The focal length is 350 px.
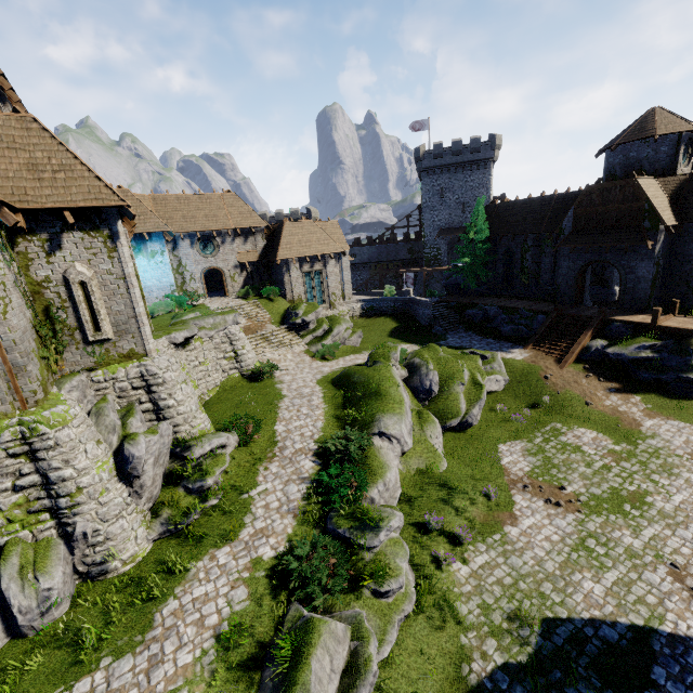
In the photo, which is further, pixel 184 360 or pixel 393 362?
pixel 393 362

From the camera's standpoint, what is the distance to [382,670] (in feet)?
29.3

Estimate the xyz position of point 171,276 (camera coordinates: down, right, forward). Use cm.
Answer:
(-545, -1363, 2702)

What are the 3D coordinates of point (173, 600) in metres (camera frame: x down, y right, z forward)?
(6.92, -4.70, 9.44)

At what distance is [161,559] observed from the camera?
10.7 m

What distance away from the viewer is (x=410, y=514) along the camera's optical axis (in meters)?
13.6

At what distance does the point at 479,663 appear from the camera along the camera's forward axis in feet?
30.5

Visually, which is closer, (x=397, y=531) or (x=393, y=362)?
(x=397, y=531)

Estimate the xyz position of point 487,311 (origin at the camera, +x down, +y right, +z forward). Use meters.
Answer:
(-3.11, 12.47, 30.58)

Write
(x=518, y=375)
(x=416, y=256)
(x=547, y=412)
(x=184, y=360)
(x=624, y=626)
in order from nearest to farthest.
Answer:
(x=624, y=626)
(x=184, y=360)
(x=547, y=412)
(x=518, y=375)
(x=416, y=256)

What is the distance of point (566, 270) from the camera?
28.0 m

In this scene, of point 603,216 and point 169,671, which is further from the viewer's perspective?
point 603,216

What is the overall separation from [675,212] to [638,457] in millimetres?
18491

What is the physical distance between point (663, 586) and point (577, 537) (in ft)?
7.78

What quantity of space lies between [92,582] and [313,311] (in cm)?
2141

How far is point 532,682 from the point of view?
8.62 metres

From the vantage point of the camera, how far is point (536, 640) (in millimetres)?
9414

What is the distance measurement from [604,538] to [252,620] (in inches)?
478

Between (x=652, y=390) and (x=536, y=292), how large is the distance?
1466 cm

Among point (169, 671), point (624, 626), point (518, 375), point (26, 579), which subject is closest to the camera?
point (169, 671)

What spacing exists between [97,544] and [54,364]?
6.38 meters

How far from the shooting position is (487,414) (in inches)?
827

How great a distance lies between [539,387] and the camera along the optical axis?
2200cm
